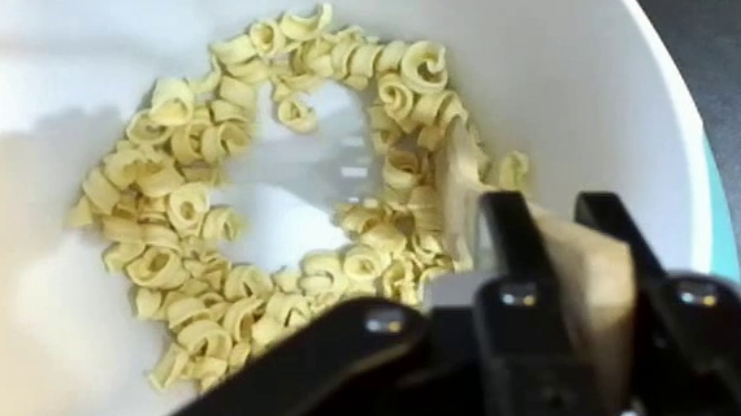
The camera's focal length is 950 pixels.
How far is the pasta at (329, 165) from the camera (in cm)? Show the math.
Actual span ≈ 17.0 cm
Edge pixels: (101, 259), (466, 110)
Apparent span = √((466 − 101)² + (259 − 110)²) = 394 px
Distance = focal length × actual span / apparent span = 950 × 17.0 / 394 = 41.0 cm
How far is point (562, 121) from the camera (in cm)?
34.8
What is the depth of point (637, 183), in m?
0.32
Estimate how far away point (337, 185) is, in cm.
43.5
